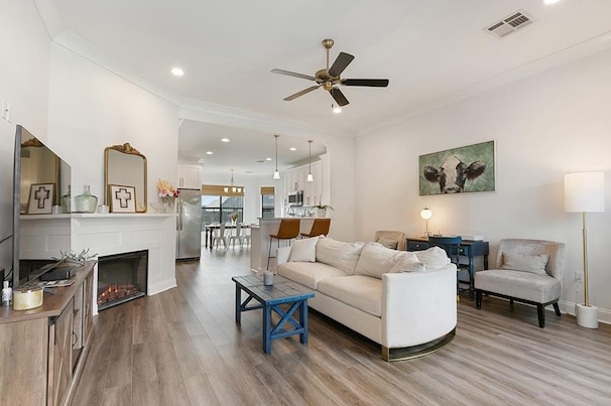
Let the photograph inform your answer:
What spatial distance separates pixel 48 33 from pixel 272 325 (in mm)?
3718

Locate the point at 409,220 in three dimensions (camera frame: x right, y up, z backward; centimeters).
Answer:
(193, -32, -549)

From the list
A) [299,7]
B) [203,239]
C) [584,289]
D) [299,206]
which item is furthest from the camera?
[203,239]

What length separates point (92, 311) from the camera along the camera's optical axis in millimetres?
3031

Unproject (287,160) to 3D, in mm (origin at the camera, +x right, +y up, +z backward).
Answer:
(-540, 1297, -9115)

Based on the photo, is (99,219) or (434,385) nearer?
(434,385)

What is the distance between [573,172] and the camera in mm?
3402

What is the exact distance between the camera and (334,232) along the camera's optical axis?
21.7ft

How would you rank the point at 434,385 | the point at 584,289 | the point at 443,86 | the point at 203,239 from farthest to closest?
the point at 203,239 > the point at 443,86 > the point at 584,289 > the point at 434,385

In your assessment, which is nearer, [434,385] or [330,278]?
[434,385]

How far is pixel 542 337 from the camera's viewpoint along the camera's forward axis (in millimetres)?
2805

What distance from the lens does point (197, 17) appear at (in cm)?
284

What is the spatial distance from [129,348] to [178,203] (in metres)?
5.29

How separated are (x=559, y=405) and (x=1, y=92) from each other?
417cm

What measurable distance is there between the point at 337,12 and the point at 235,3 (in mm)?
914

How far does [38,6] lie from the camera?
2.65 m

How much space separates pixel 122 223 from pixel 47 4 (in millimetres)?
2312

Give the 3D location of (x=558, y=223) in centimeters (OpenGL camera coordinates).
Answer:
(302, -24, -354)

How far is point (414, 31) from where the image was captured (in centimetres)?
302

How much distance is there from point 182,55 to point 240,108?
1.79 meters

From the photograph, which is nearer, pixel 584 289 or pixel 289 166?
pixel 584 289

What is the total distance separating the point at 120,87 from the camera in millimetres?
3823

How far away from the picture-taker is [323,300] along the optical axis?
3.17 metres
